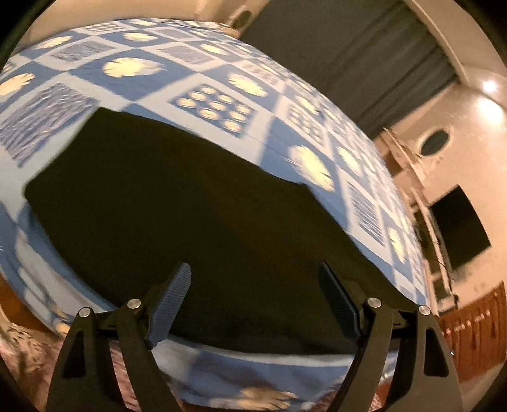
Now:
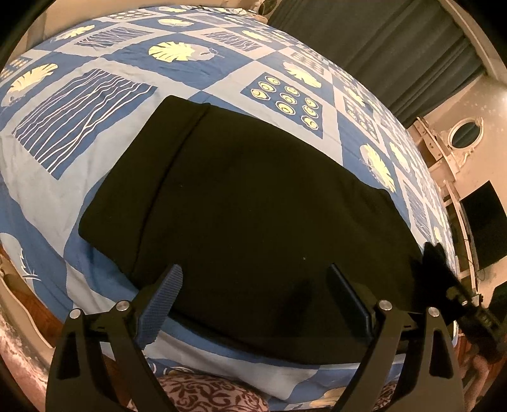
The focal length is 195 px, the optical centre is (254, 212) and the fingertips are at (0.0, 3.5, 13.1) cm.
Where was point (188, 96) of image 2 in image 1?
[120, 107]
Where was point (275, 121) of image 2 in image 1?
[190, 125]
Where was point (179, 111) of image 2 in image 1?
[103, 120]
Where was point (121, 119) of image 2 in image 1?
[69, 126]
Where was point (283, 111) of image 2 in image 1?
[204, 116]
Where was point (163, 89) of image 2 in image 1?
[104, 102]
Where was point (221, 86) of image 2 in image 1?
[151, 97]
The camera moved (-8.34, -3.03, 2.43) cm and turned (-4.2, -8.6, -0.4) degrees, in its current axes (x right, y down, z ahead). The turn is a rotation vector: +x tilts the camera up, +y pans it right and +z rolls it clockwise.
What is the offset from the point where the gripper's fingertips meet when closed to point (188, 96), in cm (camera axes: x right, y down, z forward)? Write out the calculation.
Match in image 1: (120, 107)
Lens distortion: too large to triangulate
Depth ≈ 19.8 cm
Right of the camera ≈ -8.1 cm
Down from the camera ≈ -14.2 cm
From the fingertips = (right, down, depth) - fingertips = (-8.1, -14.2, 19.8) - (0.0, 3.5, 13.1) = (-8.1, -17.7, 6.7) cm
Between the fingers? no
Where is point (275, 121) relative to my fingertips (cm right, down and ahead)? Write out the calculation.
Match in image 1: (190, 125)
Lens distortion: too large to triangulate
Depth ≈ 24.2 cm
Right of the camera ≈ 2.9 cm
Down from the camera ≈ -12.2 cm
From the fingertips = (right, down, depth) - fingertips = (2.9, -12.2, 24.2) - (0.0, 3.5, 13.1) = (2.9, -15.7, 11.1) cm
Between the fingers? no
